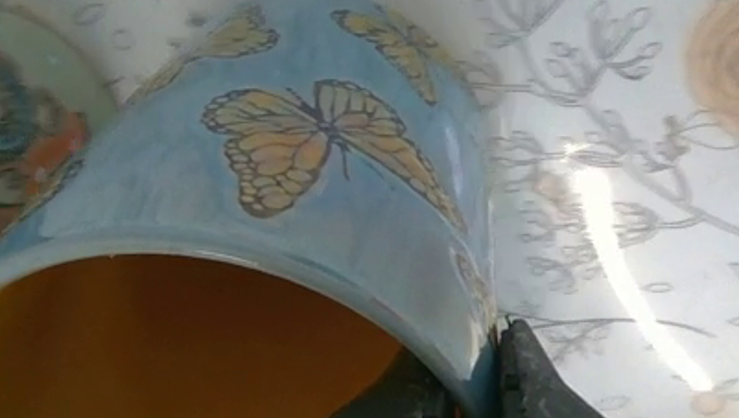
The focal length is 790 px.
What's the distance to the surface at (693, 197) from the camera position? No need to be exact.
0.20 m
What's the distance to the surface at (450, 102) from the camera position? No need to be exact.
0.18 m
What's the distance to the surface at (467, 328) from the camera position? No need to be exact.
0.12 m
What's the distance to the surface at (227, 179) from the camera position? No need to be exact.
0.11 m
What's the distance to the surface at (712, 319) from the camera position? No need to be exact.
0.21 m
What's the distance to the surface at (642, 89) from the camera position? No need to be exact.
0.19 m
